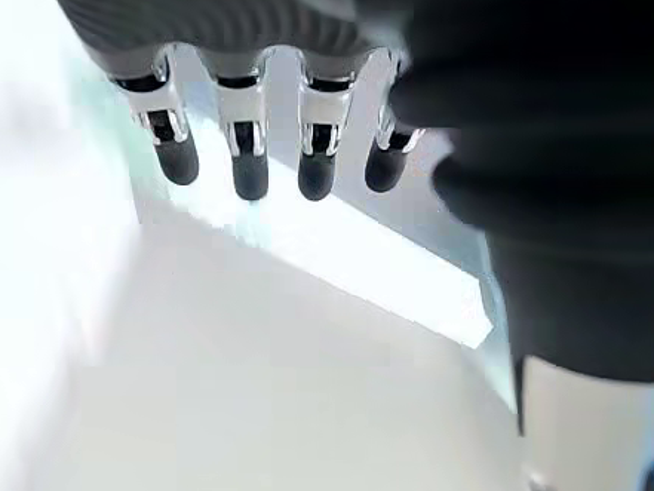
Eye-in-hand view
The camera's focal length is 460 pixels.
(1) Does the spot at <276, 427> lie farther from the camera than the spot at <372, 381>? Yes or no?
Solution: no
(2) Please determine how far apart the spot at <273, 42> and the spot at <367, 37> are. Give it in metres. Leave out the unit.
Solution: 0.017
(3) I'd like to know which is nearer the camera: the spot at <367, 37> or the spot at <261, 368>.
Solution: spot at <367, 37>
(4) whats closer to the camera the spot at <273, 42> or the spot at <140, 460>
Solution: spot at <273, 42>
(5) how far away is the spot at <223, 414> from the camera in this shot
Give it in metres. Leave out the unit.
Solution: 0.747
